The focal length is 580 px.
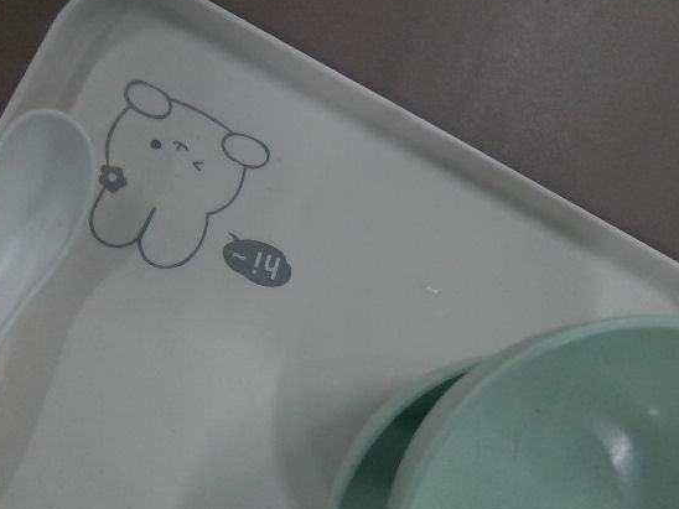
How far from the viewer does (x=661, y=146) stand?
0.863 feet

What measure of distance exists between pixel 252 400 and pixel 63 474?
7.4 centimetres

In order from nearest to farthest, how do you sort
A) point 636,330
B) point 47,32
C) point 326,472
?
1. point 636,330
2. point 47,32
3. point 326,472

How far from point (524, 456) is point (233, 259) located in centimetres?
12.7

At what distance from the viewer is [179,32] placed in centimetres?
22.4

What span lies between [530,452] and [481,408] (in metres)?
0.026

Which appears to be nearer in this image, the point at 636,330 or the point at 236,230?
the point at 636,330

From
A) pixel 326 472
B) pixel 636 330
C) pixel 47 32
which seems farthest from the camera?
pixel 326 472

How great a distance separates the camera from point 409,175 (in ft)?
0.785

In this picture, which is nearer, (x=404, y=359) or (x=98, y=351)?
(x=98, y=351)

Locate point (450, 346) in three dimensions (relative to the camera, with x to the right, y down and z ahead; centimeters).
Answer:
(4.7, 3.9, 24.1)

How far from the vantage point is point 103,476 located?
0.710ft

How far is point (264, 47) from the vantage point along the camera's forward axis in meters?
0.226

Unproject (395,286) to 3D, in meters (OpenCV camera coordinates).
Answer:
(0.023, 0.013, 0.238)

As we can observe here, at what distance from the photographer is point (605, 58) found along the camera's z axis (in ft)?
0.849

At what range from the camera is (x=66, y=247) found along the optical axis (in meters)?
0.204

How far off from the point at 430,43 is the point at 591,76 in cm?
7.6

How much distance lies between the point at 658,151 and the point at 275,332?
0.191 m

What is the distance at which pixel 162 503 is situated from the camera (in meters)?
0.220

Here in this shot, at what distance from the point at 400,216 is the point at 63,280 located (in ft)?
0.435

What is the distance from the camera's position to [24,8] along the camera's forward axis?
21.6 cm

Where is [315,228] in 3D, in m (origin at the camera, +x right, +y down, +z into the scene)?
(-0.010, -0.010, 0.232)

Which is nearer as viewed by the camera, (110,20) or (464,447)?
(464,447)
